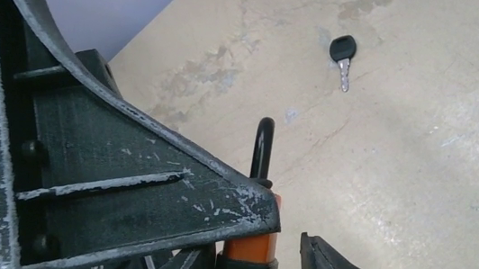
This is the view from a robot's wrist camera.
I need to move sideways to line up with the key near (x=342, y=49), and the move is 81 mm to the right.
To be level with the key near (x=342, y=49), the gripper must still advance 266 mm.
